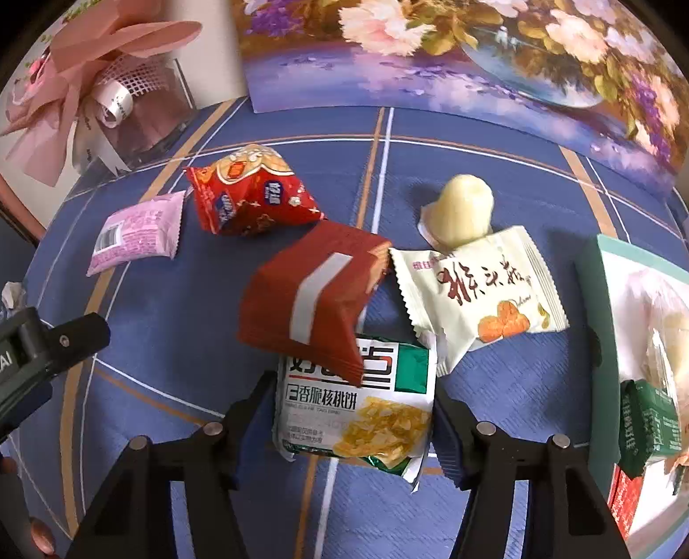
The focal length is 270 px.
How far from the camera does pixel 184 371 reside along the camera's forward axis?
130 mm

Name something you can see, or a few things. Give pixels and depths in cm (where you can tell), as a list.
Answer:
- dark red wrapped bar [310, 296]: 9.8 cm
- floral painting [474, 50]
- pale jelly cup [466, 209]: 12.7 cm
- white-and-green walnut-biscuit packet [352, 408]: 8.9 cm
- green-rimmed box [594, 293]
- pink-wrapped bouquet [99, 72]

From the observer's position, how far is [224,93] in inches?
12.07

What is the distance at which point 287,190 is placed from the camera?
0.145 m

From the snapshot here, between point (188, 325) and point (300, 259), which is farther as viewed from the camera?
point (188, 325)

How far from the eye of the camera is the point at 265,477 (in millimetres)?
100

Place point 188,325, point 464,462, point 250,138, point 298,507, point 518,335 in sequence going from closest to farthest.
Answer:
point 464,462 < point 298,507 < point 518,335 < point 188,325 < point 250,138

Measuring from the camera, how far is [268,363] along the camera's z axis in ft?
0.421

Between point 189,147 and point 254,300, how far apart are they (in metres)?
0.271

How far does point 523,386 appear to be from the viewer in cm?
10.8

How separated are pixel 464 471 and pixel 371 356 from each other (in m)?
0.054

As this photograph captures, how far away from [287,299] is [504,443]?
90 millimetres

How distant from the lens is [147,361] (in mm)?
134

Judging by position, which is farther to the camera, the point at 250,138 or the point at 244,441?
the point at 250,138

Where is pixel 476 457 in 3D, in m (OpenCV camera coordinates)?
(0.039, 0.051, 0.060)

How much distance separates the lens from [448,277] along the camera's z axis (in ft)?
0.392

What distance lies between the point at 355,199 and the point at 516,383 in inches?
5.74

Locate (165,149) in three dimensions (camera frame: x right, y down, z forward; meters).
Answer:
(-0.230, -0.174, 0.266)
